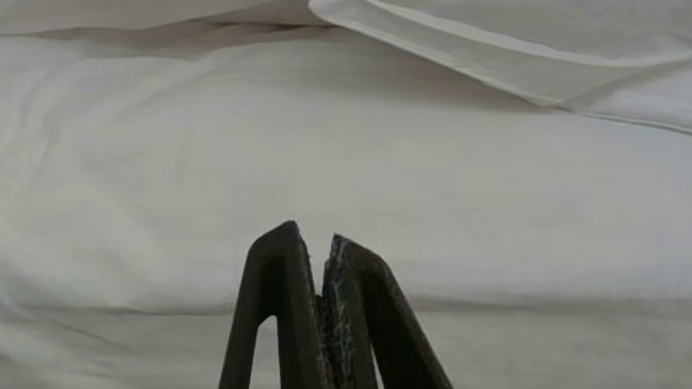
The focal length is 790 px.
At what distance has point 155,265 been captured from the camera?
1.173 ft

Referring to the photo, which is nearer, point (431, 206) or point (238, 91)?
point (431, 206)

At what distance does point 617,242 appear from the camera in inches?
15.21

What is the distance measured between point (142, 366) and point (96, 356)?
0.074 ft

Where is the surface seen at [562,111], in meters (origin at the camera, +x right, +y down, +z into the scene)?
(0.108, -0.041, 0.428)

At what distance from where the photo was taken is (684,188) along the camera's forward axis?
1.322ft

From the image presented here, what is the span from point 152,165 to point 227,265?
0.216ft

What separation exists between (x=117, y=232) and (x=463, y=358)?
0.174m

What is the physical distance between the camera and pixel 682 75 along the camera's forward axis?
435 millimetres

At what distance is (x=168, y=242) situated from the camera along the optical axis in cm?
36.3

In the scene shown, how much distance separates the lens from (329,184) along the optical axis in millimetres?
386

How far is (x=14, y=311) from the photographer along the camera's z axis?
35.0 cm

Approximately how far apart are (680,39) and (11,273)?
336 mm

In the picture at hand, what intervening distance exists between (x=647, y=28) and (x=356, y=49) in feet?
0.476

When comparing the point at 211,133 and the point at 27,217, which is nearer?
the point at 27,217

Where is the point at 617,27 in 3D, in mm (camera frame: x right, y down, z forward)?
(123, -75, 395)

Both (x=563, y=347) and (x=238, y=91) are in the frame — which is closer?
(x=563, y=347)

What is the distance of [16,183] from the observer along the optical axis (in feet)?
1.217

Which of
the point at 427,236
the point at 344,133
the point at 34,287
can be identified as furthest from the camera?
the point at 344,133

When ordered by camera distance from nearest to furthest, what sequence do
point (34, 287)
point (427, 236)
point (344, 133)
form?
point (34, 287)
point (427, 236)
point (344, 133)

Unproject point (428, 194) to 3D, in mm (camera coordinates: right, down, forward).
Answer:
(38, 1, 389)

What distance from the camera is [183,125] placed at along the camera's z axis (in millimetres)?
402

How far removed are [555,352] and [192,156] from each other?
19.9 cm
